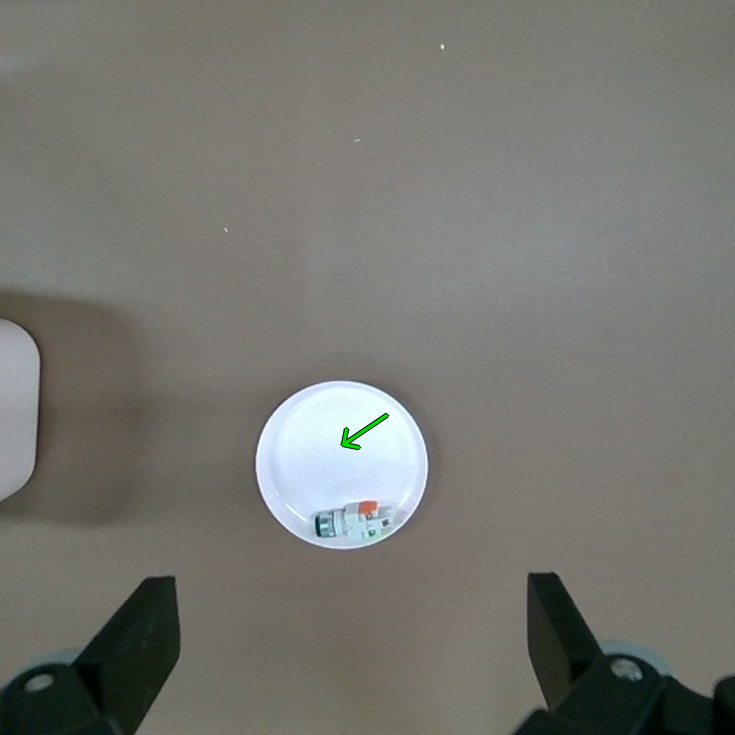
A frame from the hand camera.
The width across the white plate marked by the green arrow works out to 7.2 inches.
